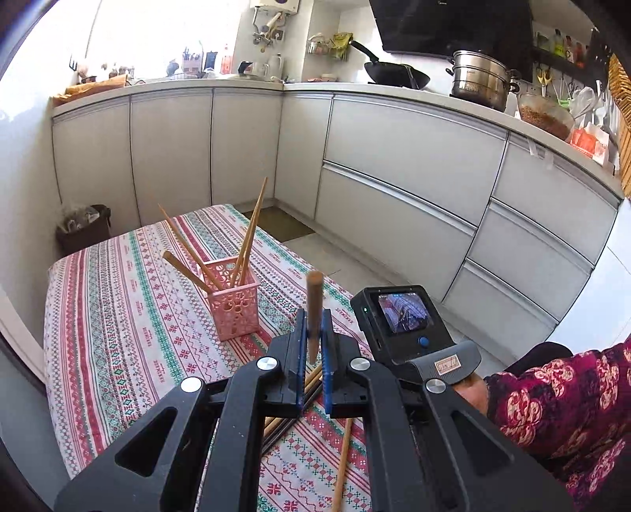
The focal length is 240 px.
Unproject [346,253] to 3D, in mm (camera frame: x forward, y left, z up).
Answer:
(1181, -152, 21)

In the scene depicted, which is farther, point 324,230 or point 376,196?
point 324,230

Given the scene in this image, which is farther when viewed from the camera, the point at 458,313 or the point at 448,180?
the point at 458,313

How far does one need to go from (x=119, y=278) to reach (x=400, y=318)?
1.717ft

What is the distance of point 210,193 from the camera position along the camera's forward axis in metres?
1.16

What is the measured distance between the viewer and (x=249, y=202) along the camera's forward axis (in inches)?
53.58

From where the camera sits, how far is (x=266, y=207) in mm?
1474

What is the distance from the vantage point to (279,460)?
203 millimetres

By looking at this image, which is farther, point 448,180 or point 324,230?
point 324,230

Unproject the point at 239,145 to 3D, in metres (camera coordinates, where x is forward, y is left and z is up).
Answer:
(1.122, 0.396, 0.582)

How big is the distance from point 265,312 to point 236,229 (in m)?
0.29

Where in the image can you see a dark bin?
[86,232]

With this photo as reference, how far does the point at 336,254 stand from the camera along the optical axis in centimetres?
116.6

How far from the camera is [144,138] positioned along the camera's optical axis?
76.9 centimetres

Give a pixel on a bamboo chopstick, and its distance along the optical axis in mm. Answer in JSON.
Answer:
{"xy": [314, 295], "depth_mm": 111}

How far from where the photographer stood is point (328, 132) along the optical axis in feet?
3.21

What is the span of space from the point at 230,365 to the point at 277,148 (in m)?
1.25

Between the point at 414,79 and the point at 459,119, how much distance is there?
0.30 metres

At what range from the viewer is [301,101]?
1031 mm

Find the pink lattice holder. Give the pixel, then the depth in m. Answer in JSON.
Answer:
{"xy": [236, 305], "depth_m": 0.312}
